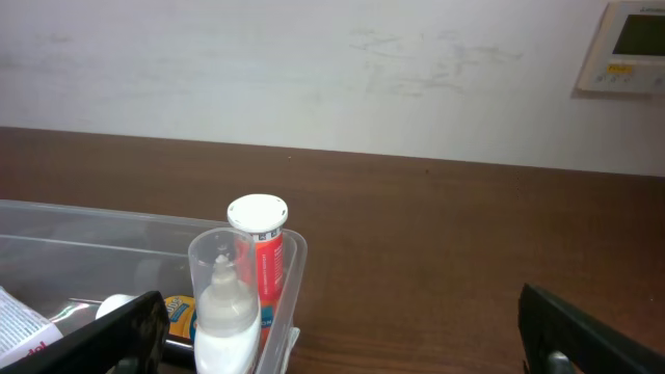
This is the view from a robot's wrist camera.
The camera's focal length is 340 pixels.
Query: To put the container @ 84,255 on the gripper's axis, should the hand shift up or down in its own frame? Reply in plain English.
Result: To aim directly at the container @ 84,255, the end effector must shift, in its own frame, down.
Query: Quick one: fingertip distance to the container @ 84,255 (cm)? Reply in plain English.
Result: Approximately 27.1 cm.
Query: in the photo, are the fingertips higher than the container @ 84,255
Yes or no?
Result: No.
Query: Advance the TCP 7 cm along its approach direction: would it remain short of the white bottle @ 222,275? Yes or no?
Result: no
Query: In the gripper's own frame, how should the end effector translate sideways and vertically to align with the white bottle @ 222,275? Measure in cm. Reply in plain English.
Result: The gripper should go 4.8 cm left and 2.9 cm down.
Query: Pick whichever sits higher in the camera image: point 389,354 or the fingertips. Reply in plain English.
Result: The fingertips are higher in the camera image.
